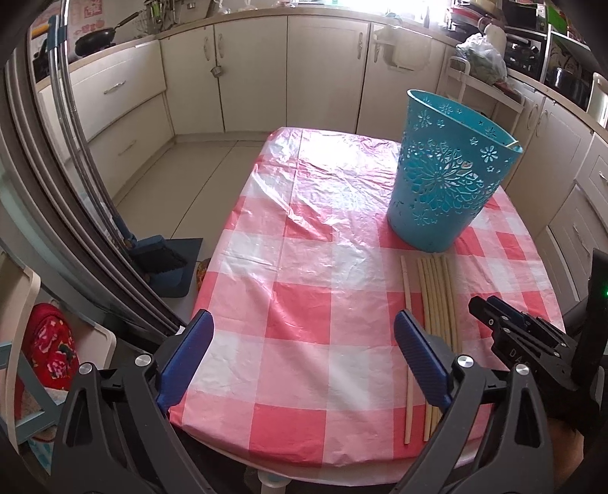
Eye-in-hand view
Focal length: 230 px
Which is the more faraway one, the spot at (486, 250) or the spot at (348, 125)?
Looks like the spot at (348, 125).

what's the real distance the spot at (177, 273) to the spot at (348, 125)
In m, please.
Best guess: 1.039 m.

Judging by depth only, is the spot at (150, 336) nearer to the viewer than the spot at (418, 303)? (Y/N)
N.

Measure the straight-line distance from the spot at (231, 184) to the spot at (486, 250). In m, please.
About 0.992 m apart.

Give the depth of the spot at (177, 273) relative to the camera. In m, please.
Its depth is about 0.630 m.

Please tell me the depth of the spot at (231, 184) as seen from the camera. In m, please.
1.004 m, roughly.

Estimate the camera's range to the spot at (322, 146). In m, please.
About 0.385 m.

